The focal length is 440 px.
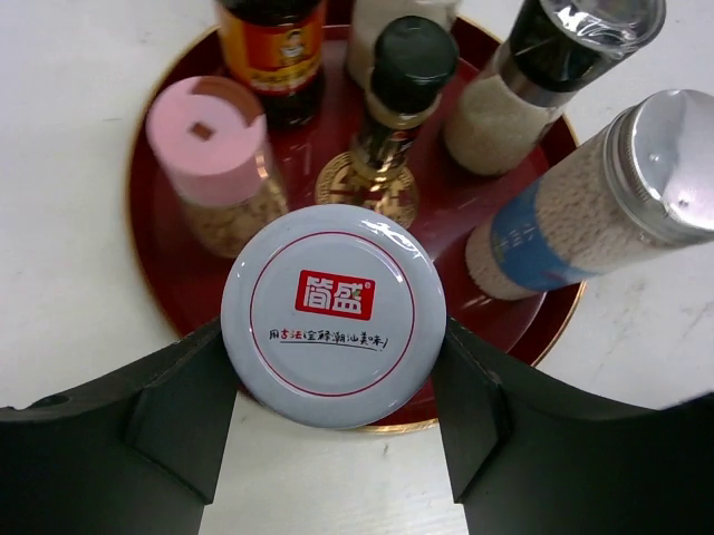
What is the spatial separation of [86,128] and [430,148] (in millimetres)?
235

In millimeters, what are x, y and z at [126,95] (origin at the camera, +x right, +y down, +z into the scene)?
(-153, -123, 296)

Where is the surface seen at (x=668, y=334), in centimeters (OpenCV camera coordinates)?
(22.9, 4.4, 30.7)

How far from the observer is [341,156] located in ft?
0.988

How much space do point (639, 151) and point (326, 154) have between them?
0.194 m

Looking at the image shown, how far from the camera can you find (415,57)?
20.1 cm

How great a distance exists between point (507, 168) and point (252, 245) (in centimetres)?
24.0

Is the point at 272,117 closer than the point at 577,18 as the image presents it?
No

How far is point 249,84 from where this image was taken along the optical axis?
9.97 inches

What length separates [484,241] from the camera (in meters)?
0.264

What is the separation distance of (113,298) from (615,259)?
0.272m

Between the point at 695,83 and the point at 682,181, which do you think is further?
the point at 695,83

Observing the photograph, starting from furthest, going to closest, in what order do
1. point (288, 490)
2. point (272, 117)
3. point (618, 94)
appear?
point (618, 94), point (272, 117), point (288, 490)

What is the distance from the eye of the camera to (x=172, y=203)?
0.278m

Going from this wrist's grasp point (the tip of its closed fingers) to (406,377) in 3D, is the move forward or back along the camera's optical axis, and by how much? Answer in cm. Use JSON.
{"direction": "back", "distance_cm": 3.5}

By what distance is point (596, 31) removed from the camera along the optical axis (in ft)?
0.612

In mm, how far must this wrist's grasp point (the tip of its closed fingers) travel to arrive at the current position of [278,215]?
117

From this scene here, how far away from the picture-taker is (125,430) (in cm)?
7.1

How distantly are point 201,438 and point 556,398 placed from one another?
0.081 meters

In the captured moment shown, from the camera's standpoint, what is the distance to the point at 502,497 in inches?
3.06

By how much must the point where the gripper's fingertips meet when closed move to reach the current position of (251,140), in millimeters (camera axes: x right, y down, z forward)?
(-36, -72, 31)

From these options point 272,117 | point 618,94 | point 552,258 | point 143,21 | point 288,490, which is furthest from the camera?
point 618,94

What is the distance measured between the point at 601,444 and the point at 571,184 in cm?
16.3

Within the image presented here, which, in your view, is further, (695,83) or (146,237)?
(695,83)

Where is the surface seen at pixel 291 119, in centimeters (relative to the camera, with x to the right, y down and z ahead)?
(-3.7, -10.1, 28.5)

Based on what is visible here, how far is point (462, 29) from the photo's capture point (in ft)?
1.039

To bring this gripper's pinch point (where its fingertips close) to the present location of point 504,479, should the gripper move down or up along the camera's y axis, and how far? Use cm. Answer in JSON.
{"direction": "down", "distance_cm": 2.0}
